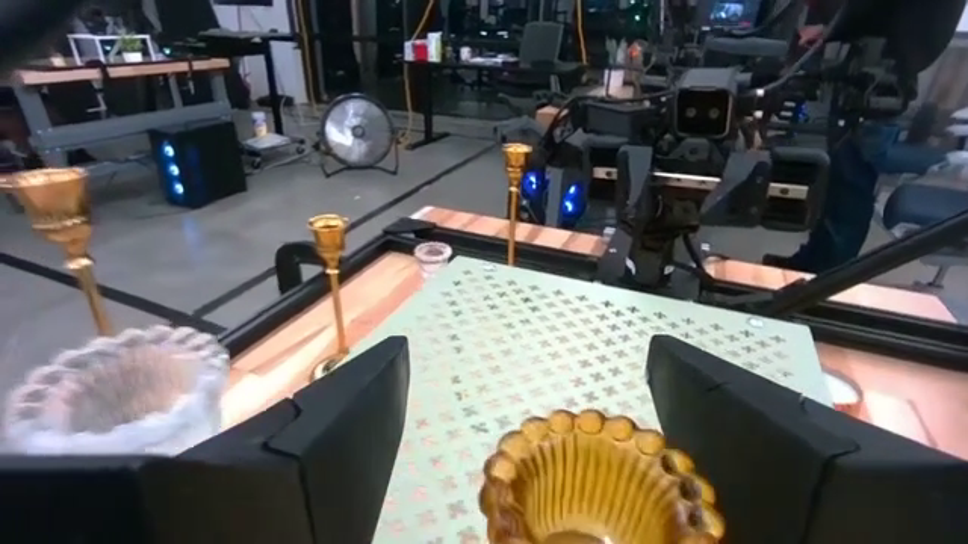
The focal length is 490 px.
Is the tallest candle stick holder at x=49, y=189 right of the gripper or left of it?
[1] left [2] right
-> [1]
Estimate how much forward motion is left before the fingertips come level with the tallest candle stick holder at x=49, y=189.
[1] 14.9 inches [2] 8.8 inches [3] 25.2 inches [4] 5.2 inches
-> [4]
